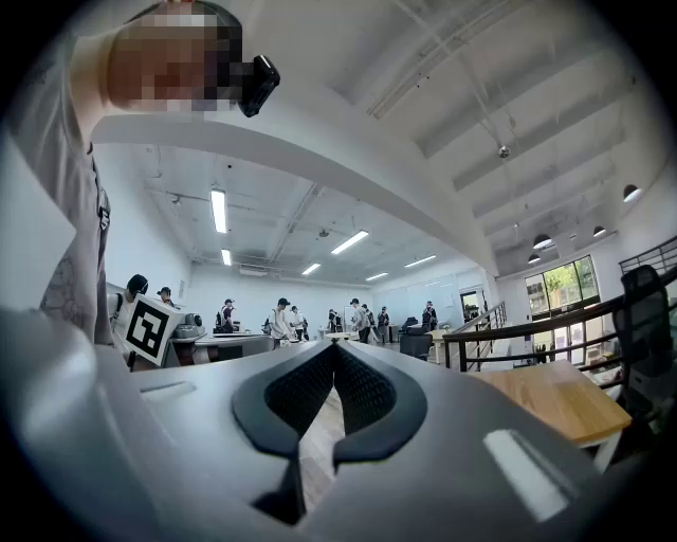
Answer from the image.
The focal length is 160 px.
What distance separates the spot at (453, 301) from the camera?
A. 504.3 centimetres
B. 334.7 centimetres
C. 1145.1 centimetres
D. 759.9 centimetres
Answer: A
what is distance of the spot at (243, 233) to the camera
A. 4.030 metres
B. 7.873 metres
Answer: A
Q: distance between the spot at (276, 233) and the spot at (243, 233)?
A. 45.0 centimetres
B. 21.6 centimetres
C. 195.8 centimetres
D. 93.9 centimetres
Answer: D
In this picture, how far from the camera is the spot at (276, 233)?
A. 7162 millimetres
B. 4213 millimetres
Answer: B
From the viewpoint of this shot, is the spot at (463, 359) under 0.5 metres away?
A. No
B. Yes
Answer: A
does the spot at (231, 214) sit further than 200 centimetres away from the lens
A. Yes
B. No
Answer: A
